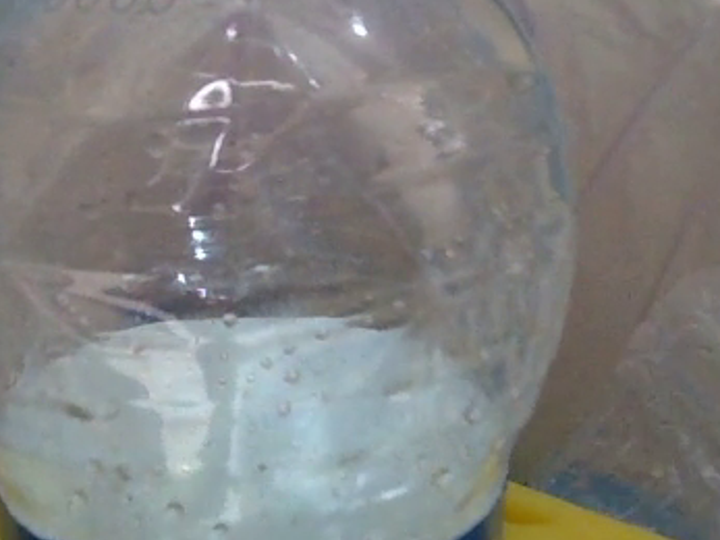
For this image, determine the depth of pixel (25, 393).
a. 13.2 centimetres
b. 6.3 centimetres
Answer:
b
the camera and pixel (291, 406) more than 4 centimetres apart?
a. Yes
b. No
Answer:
a
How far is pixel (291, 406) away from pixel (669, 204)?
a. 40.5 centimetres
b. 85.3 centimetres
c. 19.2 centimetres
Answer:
c
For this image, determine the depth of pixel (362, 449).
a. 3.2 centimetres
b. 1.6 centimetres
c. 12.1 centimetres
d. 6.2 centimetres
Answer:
d
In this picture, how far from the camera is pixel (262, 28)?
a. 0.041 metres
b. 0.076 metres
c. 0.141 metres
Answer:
b
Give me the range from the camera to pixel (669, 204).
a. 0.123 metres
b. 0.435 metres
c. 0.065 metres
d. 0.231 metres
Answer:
d
